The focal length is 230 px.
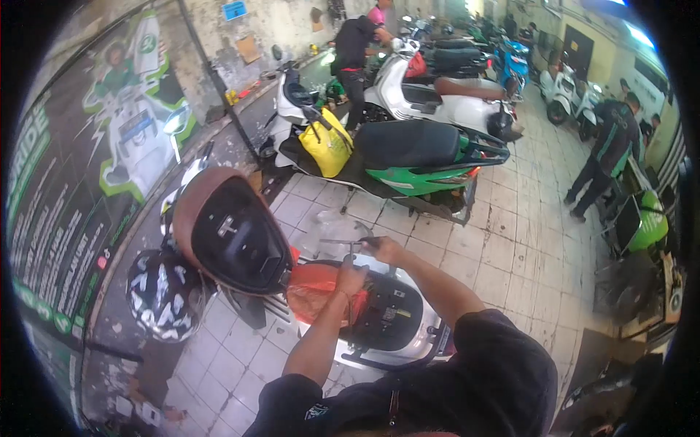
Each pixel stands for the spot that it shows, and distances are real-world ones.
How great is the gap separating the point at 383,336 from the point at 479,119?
177.5 cm

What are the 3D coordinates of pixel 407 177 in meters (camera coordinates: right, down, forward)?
(0.333, -0.226, 1.286)

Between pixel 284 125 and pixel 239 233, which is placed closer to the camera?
pixel 239 233

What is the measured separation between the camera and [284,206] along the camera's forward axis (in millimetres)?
2051

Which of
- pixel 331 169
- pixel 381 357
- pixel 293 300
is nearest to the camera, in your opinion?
pixel 381 357

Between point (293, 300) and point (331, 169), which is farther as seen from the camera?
point (331, 169)

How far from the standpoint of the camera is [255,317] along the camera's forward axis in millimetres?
1030

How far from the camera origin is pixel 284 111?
1203 mm

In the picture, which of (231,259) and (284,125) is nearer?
(231,259)

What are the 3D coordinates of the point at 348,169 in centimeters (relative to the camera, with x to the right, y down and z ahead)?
(-1.5, -35.1, 167.6)

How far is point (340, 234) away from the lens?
5.628ft

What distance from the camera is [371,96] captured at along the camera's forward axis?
1.96m

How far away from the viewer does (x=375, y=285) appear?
781 millimetres

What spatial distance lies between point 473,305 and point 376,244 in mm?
331

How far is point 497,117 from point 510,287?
1.37m

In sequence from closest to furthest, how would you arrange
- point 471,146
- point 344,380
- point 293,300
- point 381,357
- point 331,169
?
point 381,357 < point 293,300 < point 471,146 < point 344,380 < point 331,169

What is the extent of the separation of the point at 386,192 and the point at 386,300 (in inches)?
34.46

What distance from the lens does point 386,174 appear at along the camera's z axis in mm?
1399

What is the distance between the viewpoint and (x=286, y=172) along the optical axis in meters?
2.45

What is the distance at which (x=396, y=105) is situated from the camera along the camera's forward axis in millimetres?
1985

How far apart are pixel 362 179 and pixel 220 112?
149.9 cm

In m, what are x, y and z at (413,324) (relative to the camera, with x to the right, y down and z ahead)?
(0.213, 0.368, 0.680)

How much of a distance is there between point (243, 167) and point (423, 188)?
1.88 metres
